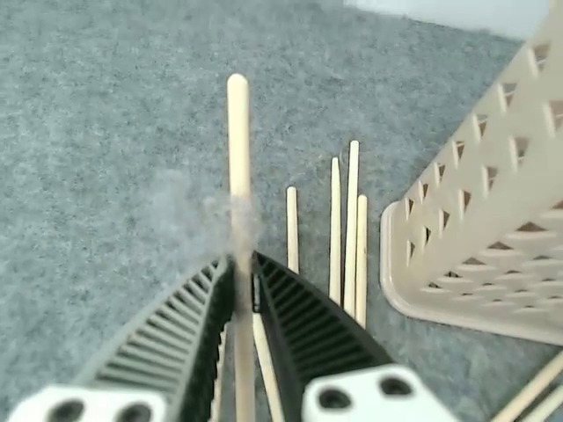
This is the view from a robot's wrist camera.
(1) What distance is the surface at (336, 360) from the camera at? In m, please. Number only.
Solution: 0.088
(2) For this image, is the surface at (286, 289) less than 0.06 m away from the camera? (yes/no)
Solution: no
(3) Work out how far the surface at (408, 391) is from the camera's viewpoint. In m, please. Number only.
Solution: 0.075
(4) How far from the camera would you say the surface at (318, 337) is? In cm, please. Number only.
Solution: 9.6
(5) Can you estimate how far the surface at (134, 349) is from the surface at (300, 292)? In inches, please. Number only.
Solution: 1.9
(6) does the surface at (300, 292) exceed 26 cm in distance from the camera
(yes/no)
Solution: no
